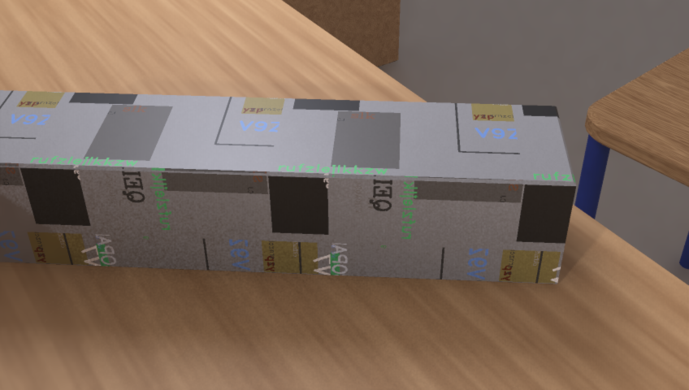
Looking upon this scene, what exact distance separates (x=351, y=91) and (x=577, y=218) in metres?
0.106

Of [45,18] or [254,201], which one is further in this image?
[45,18]

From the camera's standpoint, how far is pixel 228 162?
233 millimetres

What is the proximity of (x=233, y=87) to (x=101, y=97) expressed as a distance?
8.3 centimetres

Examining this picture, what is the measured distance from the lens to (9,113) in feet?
0.833

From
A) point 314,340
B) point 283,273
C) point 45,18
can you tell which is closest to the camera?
point 314,340

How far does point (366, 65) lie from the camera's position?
0.351 meters

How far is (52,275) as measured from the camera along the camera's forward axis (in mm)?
251

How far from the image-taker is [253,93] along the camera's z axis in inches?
13.15

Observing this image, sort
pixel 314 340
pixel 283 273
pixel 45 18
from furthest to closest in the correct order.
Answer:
1. pixel 45 18
2. pixel 283 273
3. pixel 314 340

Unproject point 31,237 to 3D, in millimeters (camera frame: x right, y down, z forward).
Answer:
(-90, 12, 248)

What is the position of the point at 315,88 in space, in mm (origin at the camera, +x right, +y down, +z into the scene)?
(-11, -42, 337)

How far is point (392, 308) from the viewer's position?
0.785ft

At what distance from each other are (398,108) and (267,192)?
0.163 ft

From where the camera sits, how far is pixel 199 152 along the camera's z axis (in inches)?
9.32

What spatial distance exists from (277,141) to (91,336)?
73 mm

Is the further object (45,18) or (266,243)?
(45,18)

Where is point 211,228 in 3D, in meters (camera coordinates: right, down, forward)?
(-0.037, 0.009, 0.242)

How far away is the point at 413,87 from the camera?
1979mm

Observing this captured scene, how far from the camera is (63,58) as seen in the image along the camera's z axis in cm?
35.8

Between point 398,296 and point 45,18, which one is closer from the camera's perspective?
point 398,296

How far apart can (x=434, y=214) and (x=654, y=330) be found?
0.220ft

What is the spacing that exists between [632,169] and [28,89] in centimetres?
154.4
